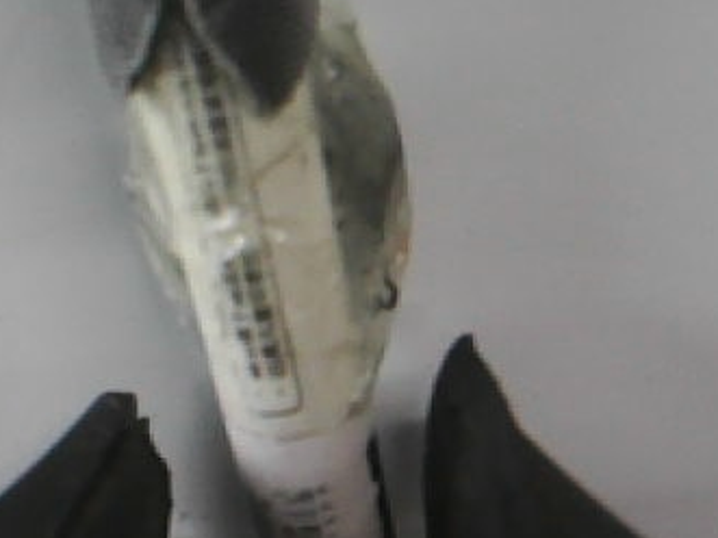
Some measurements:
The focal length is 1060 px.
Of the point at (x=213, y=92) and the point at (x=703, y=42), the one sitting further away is the point at (x=703, y=42).
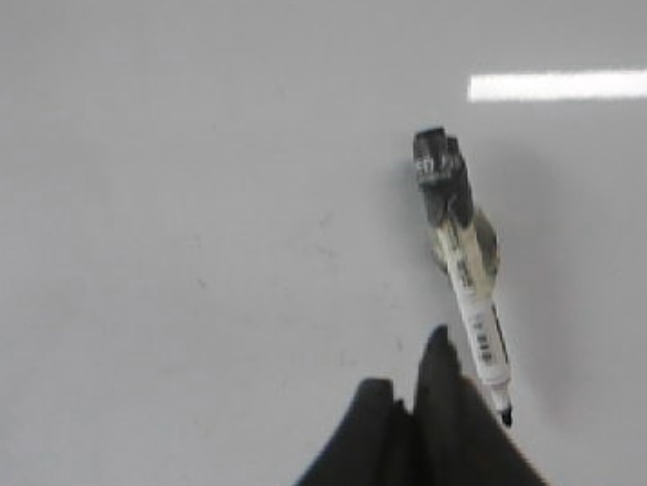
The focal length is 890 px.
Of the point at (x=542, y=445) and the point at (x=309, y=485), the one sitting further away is the point at (x=542, y=445).
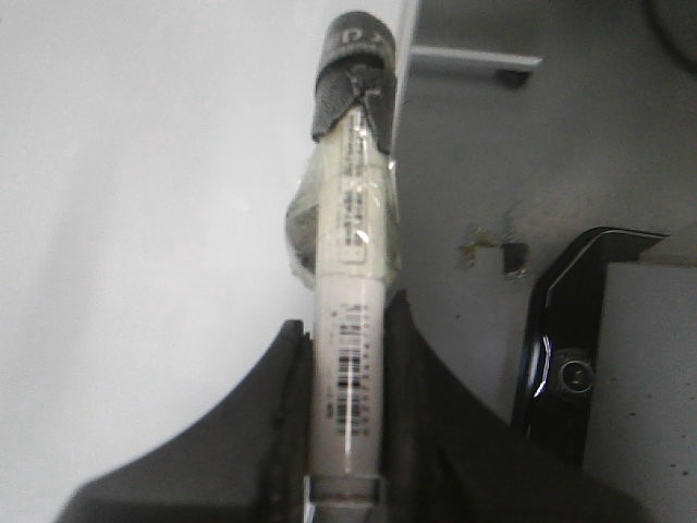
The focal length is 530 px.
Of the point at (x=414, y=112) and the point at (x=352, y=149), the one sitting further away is the point at (x=414, y=112).
